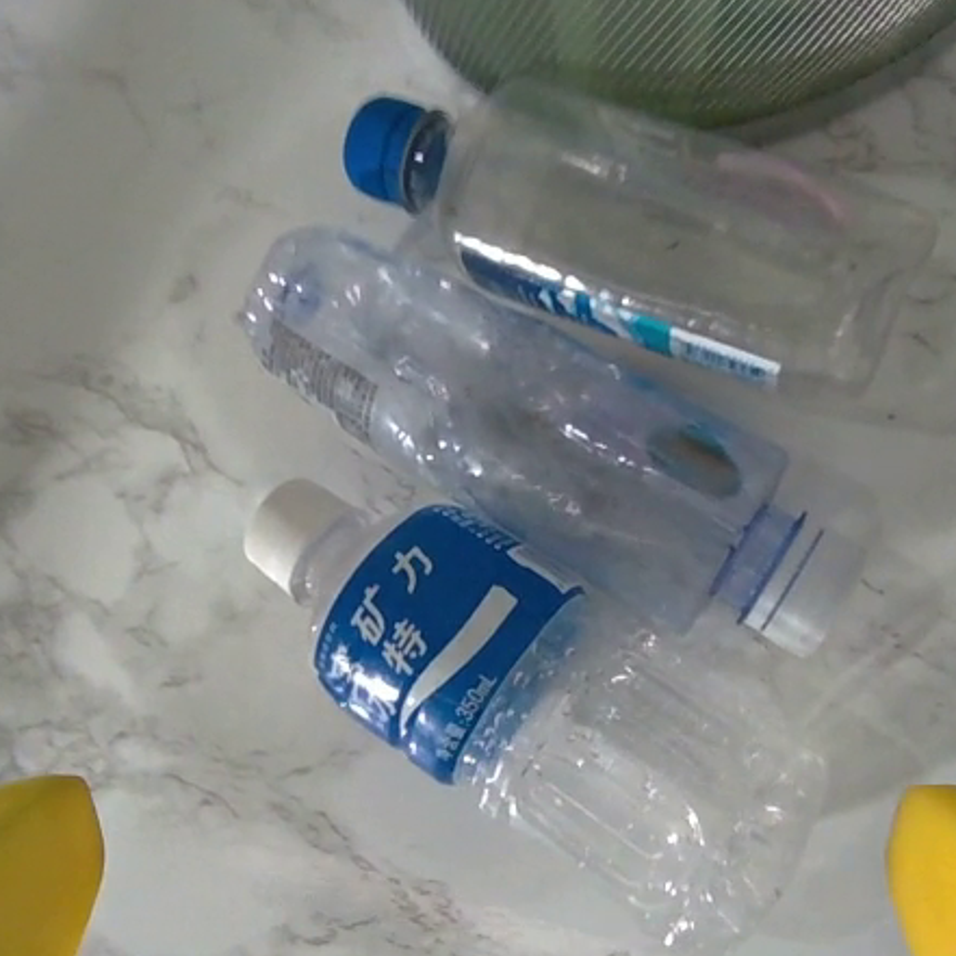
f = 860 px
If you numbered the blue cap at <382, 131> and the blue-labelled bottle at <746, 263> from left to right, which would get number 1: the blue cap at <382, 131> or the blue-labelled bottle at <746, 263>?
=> the blue cap
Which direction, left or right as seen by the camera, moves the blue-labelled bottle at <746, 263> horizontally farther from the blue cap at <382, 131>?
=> right
